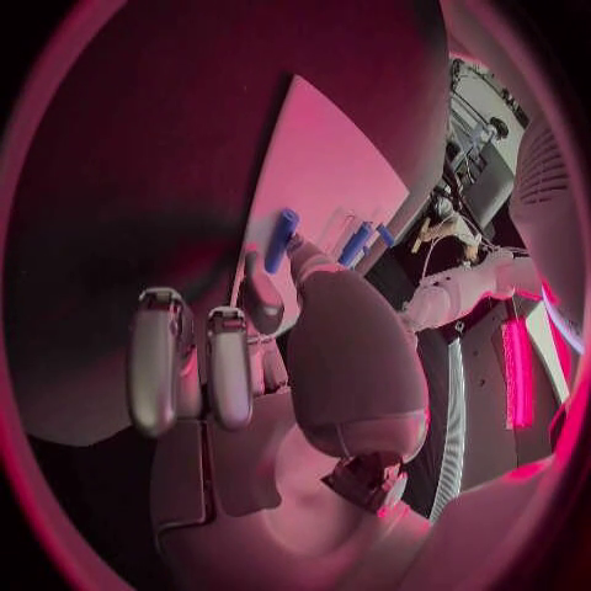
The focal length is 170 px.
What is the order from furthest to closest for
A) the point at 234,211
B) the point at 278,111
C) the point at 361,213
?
the point at 361,213
the point at 234,211
the point at 278,111

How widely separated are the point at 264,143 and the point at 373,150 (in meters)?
0.127

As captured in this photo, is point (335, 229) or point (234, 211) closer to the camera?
point (234, 211)

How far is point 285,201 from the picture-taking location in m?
0.120

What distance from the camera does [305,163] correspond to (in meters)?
0.105

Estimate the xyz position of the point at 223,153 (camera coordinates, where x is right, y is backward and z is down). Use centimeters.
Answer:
(-3.6, -7.0, -5.9)

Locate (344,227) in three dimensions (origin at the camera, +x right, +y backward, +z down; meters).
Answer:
(0.063, -0.189, -0.065)

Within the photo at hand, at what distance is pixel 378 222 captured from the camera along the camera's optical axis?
0.303m

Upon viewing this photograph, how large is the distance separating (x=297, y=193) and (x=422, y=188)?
513 millimetres

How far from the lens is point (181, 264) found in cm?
9.9

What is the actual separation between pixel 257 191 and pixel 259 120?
0.037 metres

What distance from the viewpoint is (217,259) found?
0.119 meters

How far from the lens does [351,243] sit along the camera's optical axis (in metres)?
0.217

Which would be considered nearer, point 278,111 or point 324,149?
point 278,111

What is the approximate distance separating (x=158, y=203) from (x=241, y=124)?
0.054 m

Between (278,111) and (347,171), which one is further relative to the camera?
(347,171)

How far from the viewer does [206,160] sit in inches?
2.63

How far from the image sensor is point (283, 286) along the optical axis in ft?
0.749

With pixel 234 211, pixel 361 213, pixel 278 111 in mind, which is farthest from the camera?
pixel 361 213

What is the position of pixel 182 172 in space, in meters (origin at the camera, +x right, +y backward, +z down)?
(-0.055, -0.063, -0.048)

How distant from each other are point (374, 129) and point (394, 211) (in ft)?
0.899

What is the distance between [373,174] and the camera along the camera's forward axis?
167mm

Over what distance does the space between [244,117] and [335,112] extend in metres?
0.065
